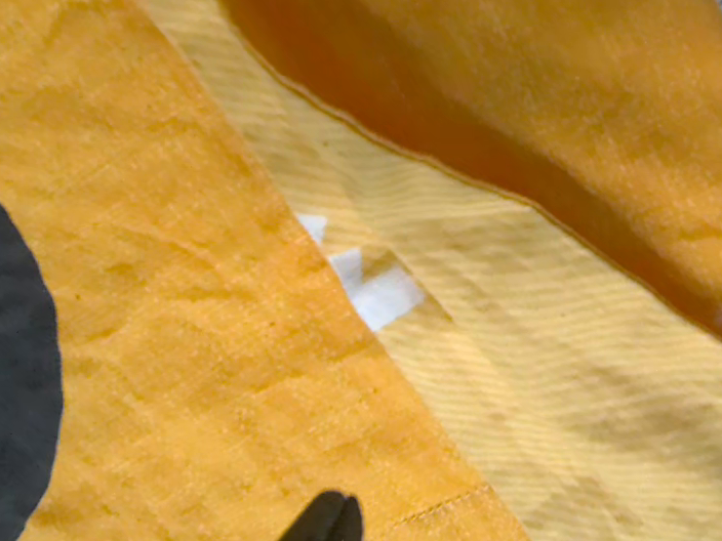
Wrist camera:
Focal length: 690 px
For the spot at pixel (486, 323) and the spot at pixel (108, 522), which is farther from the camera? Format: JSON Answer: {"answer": "spot at pixel (108, 522)"}
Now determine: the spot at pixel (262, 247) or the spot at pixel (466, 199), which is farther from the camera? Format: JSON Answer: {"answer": "spot at pixel (262, 247)"}
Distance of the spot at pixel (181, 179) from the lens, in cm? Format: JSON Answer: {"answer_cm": 16.1}
